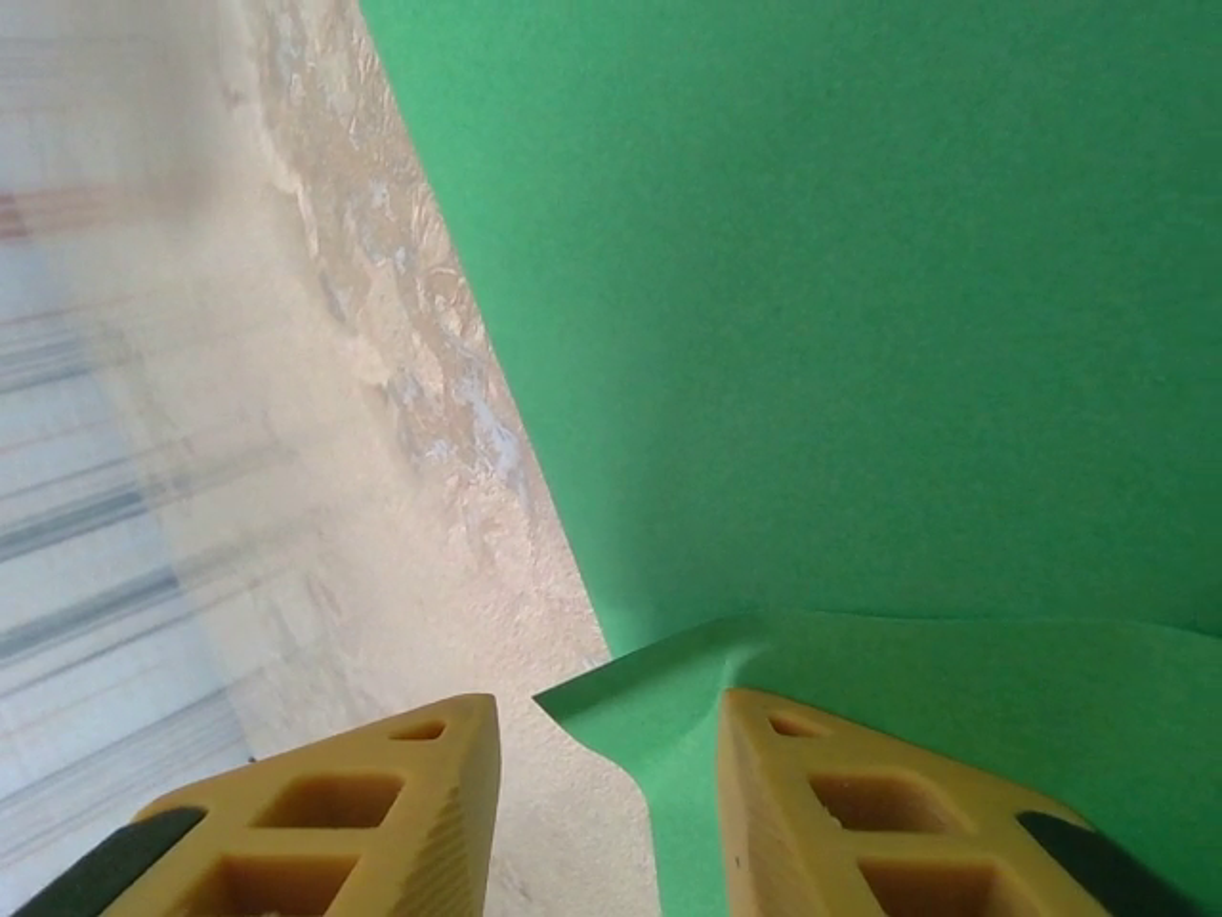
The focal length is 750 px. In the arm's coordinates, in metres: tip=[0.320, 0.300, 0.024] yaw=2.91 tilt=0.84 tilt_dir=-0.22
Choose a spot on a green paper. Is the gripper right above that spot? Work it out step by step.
Green paper: pixel (1089, 711)
Going straight down, the gripper lands at: (612, 725)
Gap right in the image ≈ 0.045 m
Gap up in the image ≈ 0.029 m
Image right, in the arm's axes = (cos(yaw), sin(yaw)) = (cos(2.91), sin(2.91)) = (-0.973, 0.230)
Image up, in the arm's axes = (-sin(yaw), cos(yaw)) = (-0.230, -0.973)
Move = gap right × image right + gap up × image up = 0.045 × (-0.973, 0.230) + 0.029 × (-0.230, -0.973) = (-0.050, -0.018) m
New position = tip + move = (0.320, 0.300) + (-0.050, -0.018) = (0.270, 0.282) m
Length of the move = √((-0.050)² + (-0.018)²) = 0.053 m
Lined up (within 0.02 m)? 0.053 ≥ 0.02, so no
